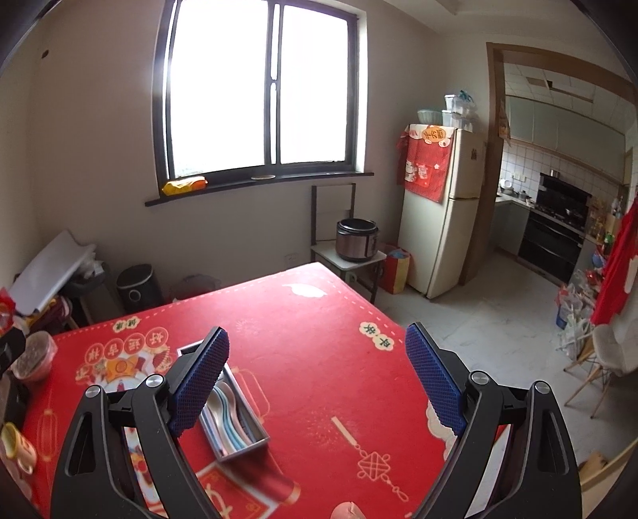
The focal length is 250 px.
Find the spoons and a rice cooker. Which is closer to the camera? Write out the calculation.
Spoons: pixel (227, 420), depth ≈ 35.7 cm
Rice cooker: pixel (357, 240), depth ≈ 144.7 cm
Compare the depths: 35.7 < 144.7
Closer to the camera: spoons
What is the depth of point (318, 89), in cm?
141.3
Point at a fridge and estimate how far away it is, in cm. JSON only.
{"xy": [443, 212], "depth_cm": 157.2}
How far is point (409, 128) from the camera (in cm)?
160.5
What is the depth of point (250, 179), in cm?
137.0
